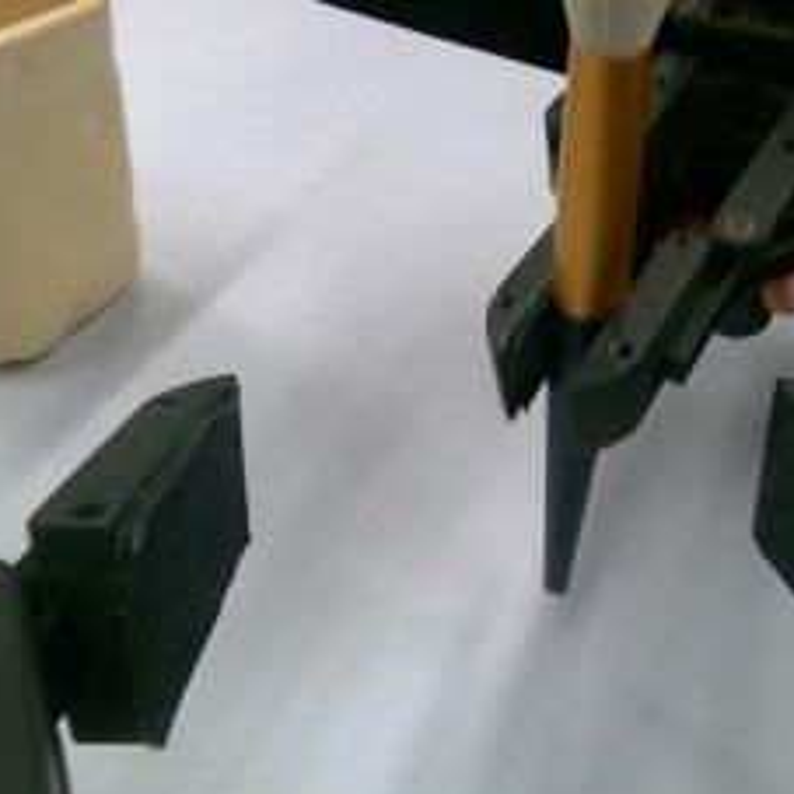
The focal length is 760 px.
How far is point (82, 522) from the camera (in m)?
0.068
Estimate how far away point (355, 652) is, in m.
0.219
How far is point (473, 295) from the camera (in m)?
0.337
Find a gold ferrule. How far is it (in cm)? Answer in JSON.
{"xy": [603, 127], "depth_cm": 11.2}
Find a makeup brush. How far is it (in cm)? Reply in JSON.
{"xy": [603, 257], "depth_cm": 12.8}
